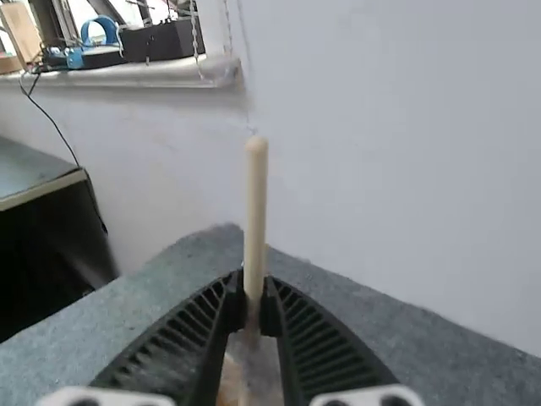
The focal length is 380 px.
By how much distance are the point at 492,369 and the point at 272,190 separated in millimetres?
316

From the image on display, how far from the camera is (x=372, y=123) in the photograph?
1.227ft

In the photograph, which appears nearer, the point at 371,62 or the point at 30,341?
the point at 371,62

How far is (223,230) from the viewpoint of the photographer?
58.0 centimetres

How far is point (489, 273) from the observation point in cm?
35.0

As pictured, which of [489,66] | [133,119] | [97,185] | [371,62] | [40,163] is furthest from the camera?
[40,163]

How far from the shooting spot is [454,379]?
1.103 ft

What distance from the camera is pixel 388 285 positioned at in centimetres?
43.9

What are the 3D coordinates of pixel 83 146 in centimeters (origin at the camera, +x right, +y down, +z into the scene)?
(-50.9, -14.8, 99.7)

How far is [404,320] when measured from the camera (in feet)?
1.302

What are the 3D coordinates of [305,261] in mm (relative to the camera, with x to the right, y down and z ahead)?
(37, 80, 523)

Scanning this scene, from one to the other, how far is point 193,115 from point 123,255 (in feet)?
2.206

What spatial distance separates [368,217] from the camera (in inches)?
16.68

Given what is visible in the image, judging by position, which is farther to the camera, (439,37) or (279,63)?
(279,63)

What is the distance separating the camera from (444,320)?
0.387 m

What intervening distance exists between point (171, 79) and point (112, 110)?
10.76 inches

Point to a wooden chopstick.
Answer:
(255, 194)

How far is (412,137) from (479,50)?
0.088 meters
